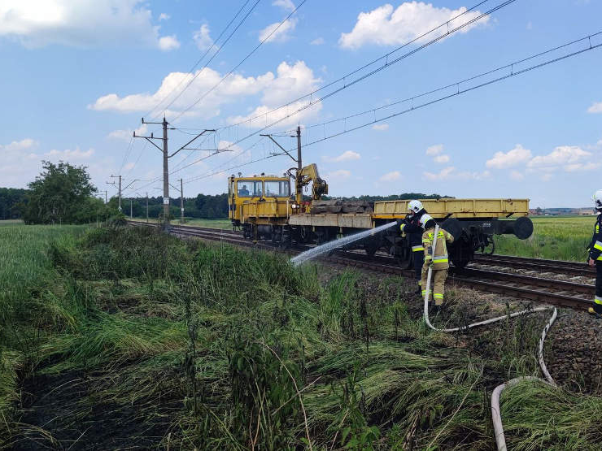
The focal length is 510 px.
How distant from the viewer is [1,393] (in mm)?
4448

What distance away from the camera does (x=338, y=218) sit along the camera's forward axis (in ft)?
46.2

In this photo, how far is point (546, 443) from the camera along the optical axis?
3338mm

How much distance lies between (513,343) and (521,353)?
127 mm

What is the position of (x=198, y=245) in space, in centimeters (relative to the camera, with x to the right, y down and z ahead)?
(-293, 58, 1471)

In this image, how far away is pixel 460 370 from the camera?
14.7 ft

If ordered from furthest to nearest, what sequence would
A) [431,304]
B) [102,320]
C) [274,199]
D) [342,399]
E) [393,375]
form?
1. [274,199]
2. [431,304]
3. [102,320]
4. [393,375]
5. [342,399]

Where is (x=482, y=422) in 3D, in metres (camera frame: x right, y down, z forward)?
(1.23, 1.35, 3.48)

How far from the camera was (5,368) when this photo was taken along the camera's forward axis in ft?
15.8

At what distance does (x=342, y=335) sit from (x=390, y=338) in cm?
58

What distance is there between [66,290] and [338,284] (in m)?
4.07

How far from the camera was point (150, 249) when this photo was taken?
12.9 metres

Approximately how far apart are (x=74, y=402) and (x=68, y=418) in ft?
1.10

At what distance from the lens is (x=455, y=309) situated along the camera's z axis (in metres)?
7.74

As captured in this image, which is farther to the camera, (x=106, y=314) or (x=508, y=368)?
(x=106, y=314)

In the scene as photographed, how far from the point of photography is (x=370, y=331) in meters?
6.22

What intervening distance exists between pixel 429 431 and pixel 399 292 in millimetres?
5469

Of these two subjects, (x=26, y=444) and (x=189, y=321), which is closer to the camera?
(x=26, y=444)

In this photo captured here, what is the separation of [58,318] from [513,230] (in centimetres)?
902

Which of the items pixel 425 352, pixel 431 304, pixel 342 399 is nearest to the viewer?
pixel 342 399

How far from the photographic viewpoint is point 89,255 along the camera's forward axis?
13.1 metres

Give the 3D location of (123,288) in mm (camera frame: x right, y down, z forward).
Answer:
(-3069, 1084, 8920)
